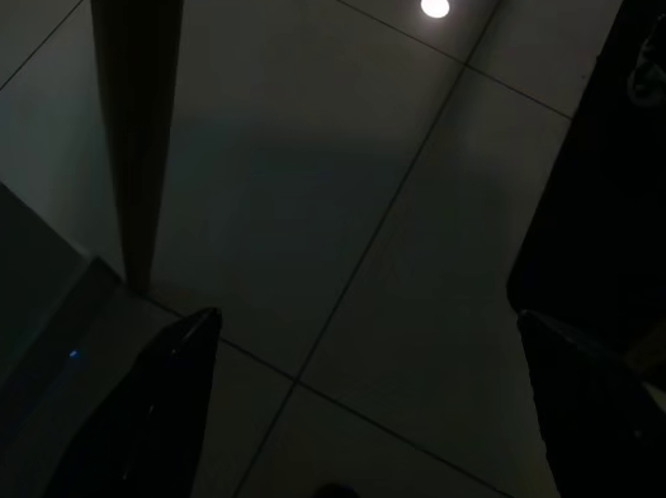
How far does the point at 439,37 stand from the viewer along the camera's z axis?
2.870ft

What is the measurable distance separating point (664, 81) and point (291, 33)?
60.9cm

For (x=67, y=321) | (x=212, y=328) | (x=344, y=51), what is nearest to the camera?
(x=212, y=328)

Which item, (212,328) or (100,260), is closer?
(212,328)

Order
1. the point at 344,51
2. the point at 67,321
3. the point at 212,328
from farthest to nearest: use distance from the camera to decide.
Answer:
the point at 344,51 → the point at 67,321 → the point at 212,328

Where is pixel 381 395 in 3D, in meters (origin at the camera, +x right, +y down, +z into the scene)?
(0.063, 0.194, 0.661)

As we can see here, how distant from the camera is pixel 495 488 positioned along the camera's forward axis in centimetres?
63.0

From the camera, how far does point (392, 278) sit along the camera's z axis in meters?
0.731

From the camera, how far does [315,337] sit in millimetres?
680

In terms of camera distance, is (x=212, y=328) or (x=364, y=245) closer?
(x=212, y=328)

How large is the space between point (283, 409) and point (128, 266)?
0.863ft

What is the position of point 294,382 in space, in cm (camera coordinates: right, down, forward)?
(-5.0, 17.6, 66.2)

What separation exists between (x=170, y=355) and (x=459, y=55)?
89.2 centimetres

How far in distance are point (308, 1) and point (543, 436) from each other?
91.2 centimetres

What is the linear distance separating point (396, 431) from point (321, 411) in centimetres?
10.1

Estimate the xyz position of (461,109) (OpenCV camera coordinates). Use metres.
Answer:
(0.212, -0.231, 0.845)

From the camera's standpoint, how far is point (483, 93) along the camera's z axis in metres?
0.857

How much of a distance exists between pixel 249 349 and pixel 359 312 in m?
0.158

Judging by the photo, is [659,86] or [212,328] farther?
[659,86]

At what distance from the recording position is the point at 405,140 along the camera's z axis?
0.823 m

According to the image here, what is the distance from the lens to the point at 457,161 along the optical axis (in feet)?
2.682

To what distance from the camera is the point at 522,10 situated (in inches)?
35.54

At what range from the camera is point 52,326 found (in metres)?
0.584
